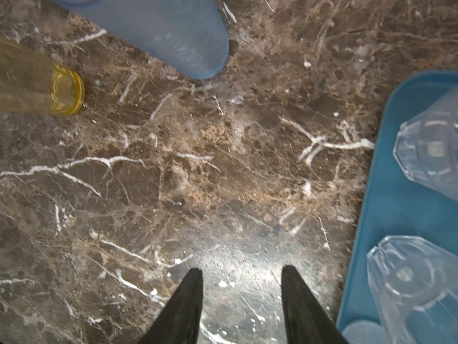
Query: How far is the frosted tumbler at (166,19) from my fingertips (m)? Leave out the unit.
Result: 0.150
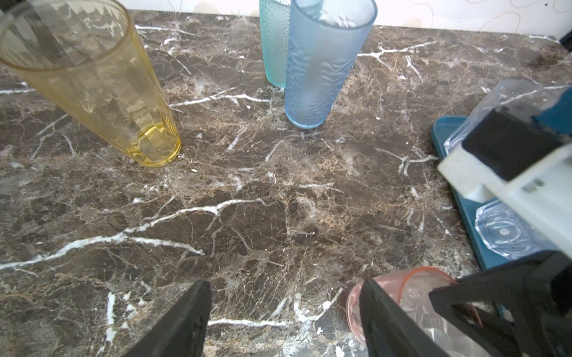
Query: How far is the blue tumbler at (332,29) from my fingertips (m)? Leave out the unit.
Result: 0.191
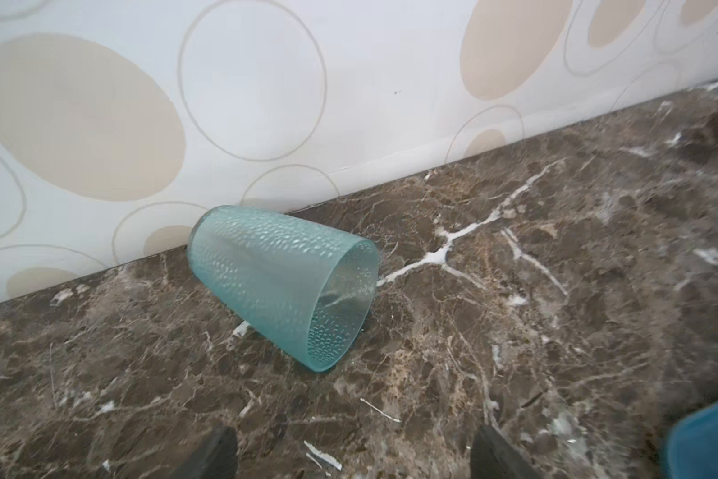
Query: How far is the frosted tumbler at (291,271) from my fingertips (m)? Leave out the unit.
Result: 0.090
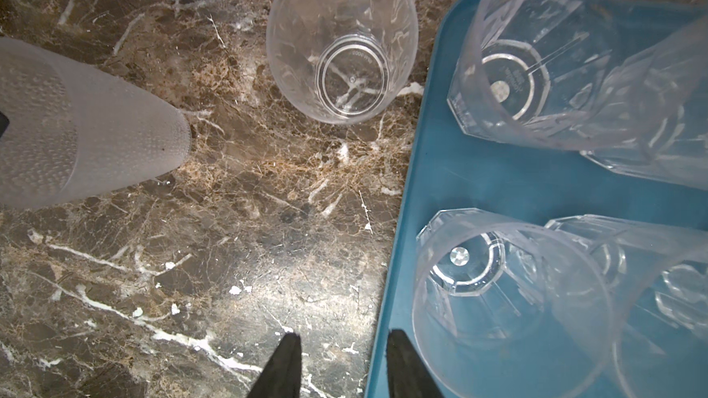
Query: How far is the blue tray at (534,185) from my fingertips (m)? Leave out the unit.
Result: 0.180
